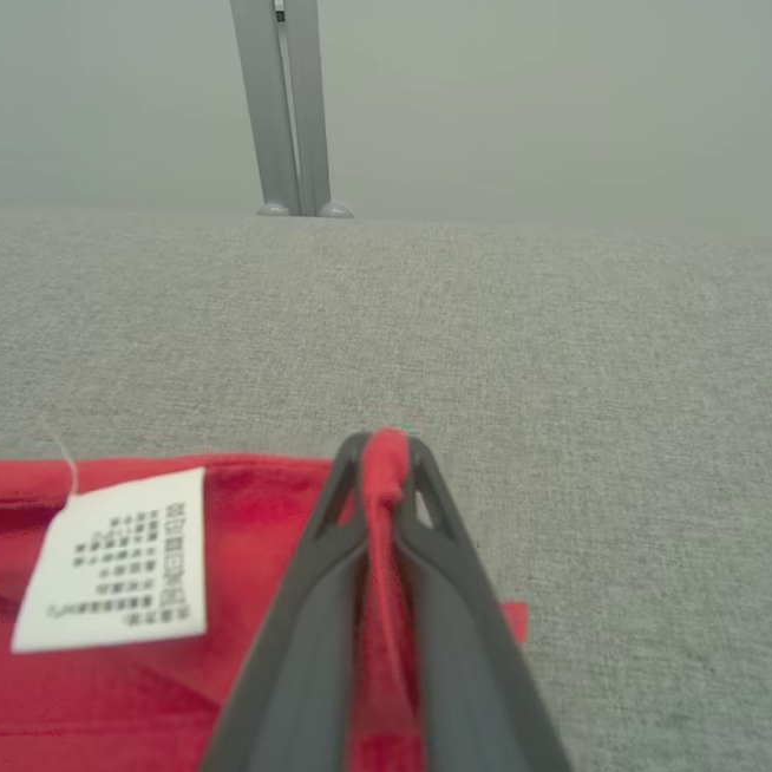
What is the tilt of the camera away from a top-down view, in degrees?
49
